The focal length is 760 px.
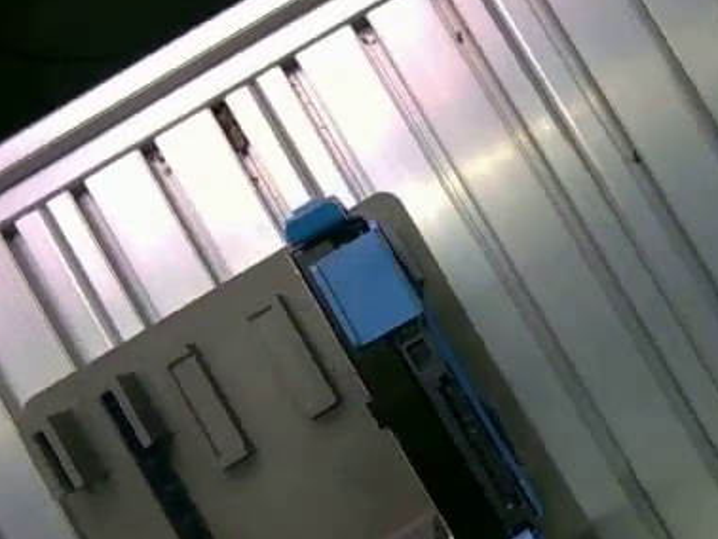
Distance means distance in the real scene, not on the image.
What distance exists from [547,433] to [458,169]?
0.438ft

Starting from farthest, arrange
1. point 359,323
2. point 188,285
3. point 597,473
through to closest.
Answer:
1. point 188,285
2. point 597,473
3. point 359,323

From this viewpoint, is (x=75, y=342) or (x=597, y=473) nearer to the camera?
(x=597, y=473)

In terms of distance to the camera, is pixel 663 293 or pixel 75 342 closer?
pixel 663 293

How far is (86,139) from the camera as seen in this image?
1.272 feet

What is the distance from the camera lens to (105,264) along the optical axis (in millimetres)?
378

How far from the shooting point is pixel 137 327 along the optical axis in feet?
1.224

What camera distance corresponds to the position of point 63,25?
1268mm

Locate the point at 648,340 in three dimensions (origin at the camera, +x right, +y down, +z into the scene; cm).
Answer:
(14.0, 3.4, 35.3)

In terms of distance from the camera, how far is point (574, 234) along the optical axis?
0.360 meters

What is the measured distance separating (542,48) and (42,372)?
290mm

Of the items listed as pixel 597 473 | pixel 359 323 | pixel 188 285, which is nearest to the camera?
pixel 359 323

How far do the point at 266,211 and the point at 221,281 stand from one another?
4.1cm

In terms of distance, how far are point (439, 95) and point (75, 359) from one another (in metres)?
0.220

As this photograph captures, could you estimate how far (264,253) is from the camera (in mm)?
370

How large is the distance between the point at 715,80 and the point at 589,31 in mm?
65

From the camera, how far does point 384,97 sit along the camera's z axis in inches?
14.53

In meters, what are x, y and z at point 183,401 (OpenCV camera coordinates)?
(-0.080, 0.061, 0.351)

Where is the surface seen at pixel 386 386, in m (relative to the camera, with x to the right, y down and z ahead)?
(0.008, 0.032, 0.205)

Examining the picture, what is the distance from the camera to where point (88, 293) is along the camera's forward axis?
1.244ft

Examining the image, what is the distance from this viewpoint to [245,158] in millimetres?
382

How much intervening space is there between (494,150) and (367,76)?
0.072 m

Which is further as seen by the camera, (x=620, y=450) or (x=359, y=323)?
(x=620, y=450)
